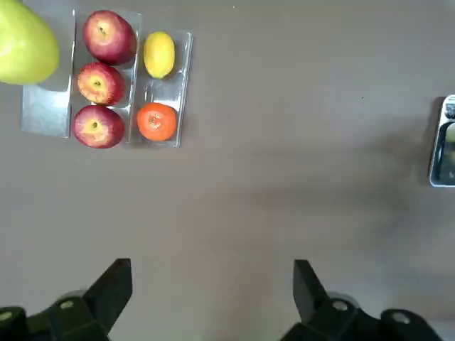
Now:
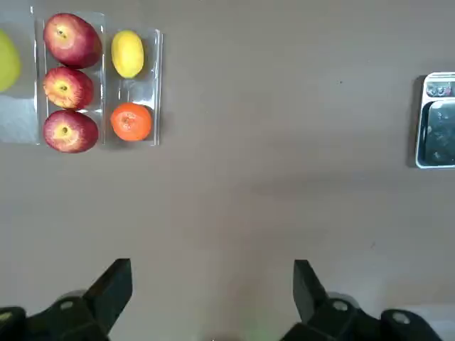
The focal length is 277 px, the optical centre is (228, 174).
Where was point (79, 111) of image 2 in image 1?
[109, 107]
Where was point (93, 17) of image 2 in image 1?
[131, 16]
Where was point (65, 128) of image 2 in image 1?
[95, 123]
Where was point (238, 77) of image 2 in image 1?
[263, 86]
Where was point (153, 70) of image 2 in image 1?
[181, 72]
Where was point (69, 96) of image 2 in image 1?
[102, 92]
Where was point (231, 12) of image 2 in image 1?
[261, 22]
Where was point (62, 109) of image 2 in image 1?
[93, 104]
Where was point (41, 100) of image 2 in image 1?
[73, 94]
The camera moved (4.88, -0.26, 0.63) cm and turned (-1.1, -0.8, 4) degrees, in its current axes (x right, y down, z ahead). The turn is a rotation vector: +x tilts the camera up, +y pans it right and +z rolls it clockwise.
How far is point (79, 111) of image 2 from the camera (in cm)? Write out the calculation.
Same point in image 1: (109, 107)
Lens distortion: small
With the camera's turn undone = (109, 107) rotated by (1.1, 0.8, -4) degrees = (108, 110)
Disparity in x = 108 - 79 = 29 px
Pixels from centre = 108 - 228 = -120 px
Depth = (focal length * move right - pixels from centre * move ahead) / disparity = (277 * 4.88 - (-120) * 0.63) / 29 = (1351.76 - (-75.6)) / 29 = 1427.36 / 29 = 49.2 cm
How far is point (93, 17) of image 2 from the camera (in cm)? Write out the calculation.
Same point in image 1: (131, 16)
Lens distortion: small
With the camera's turn undone = (131, 16) rotated by (1.1, 0.8, -4) degrees = (123, 17)
Disparity in x = 123 - 93 = 30 px
Pixels from centre = 123 - 228 = -105 px
Depth = (focal length * move right - pixels from centre * move ahead) / disparity = (277 * 4.88 - (-105) * 0.63) / 30 = (1351.76 - (-66.15)) / 30 = 1417.91 / 30 = 47.3 cm
